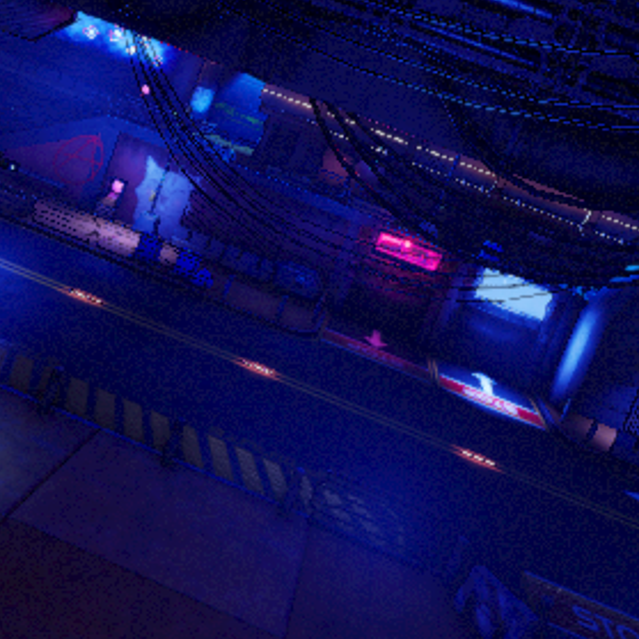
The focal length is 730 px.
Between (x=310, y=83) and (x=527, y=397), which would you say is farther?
(x=527, y=397)

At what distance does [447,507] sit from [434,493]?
1.90 feet

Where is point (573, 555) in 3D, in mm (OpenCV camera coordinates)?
(6555, 5847, 20421)

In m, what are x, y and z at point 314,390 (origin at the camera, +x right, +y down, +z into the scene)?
(-0.17, 2.07, 24.47)

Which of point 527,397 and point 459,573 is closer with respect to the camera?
point 459,573

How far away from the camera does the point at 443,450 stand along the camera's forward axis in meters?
23.9

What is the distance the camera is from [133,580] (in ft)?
41.8

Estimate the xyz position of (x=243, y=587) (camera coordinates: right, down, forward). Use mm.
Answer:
(-1324, 4458, 13674)

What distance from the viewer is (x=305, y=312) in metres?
32.3

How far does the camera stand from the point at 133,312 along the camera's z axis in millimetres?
24847

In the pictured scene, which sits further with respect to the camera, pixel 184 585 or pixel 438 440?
pixel 438 440

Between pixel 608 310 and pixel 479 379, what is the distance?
625cm

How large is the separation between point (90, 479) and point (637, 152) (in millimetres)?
11815

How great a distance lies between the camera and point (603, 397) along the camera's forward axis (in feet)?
109

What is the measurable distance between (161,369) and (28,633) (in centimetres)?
1081

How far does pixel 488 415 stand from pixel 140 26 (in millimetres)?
20421

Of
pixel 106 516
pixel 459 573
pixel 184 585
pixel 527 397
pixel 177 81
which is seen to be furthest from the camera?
pixel 177 81

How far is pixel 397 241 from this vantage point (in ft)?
111

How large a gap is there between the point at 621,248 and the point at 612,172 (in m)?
1.48

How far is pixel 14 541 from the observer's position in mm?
12472

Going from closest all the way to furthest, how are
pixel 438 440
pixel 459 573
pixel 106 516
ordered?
pixel 106 516
pixel 459 573
pixel 438 440

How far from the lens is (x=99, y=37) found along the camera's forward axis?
45.8m

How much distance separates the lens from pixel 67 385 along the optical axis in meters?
18.3
